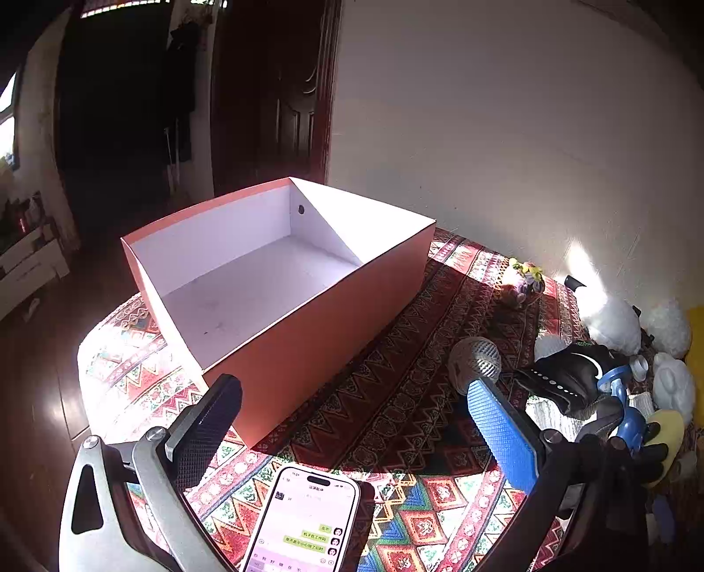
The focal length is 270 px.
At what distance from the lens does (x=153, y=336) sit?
30.1 centimetres

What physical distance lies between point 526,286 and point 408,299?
202mm

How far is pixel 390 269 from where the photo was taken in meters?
0.281

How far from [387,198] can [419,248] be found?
54.2cm

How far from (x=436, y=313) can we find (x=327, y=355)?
203 millimetres

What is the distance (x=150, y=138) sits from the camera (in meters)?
1.412

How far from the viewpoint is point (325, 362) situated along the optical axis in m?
0.253

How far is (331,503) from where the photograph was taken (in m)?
0.174

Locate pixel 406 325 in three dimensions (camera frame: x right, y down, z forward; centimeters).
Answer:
(6.9, 3.7, 35.7)

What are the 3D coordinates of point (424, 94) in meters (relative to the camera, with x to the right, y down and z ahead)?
(0.190, -0.555, 0.578)

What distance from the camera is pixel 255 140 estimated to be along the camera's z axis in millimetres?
1449

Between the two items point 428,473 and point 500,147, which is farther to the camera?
point 500,147

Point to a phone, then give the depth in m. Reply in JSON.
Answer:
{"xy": [302, 524], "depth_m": 0.156}

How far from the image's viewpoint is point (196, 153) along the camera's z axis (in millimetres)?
1424

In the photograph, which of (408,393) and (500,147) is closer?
(408,393)

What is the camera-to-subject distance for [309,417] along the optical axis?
24.2cm

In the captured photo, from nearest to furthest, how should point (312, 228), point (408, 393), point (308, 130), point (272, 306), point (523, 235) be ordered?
point (408, 393) < point (272, 306) < point (312, 228) < point (523, 235) < point (308, 130)

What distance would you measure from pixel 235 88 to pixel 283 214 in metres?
1.346
